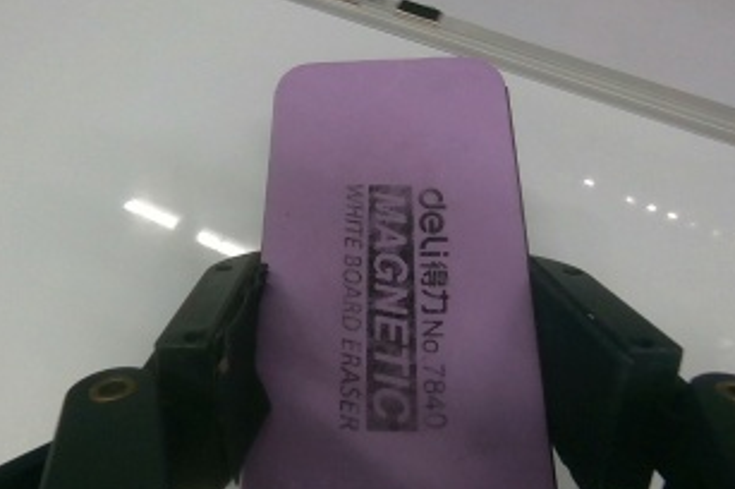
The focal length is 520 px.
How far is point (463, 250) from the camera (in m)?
0.085
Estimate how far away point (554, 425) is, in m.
0.079
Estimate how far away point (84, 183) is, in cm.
17.4
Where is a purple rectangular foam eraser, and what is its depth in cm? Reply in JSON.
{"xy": [398, 466], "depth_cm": 7.6}
